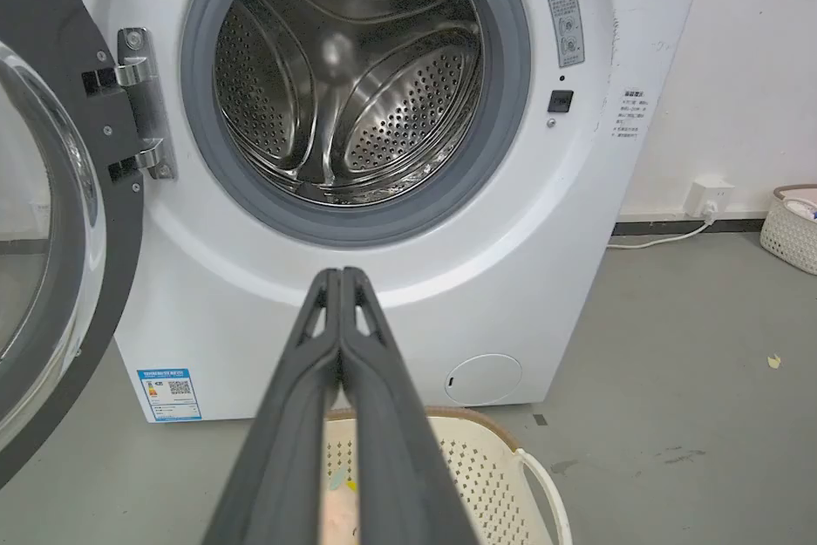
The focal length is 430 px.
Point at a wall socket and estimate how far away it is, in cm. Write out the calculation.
Pixel: (713, 189)
Opposite edges: (701, 218), (715, 176)
Size in the image = √((715 - 701)² + (218 - 176)²) = 44 px
Actual size ≈ 11.4 cm
Distance = focal length × actual size / size in the image = 430 × 11.4 / 44 = 111.4 cm
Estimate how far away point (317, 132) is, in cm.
79.5
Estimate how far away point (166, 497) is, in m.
0.56
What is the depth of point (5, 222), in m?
0.29
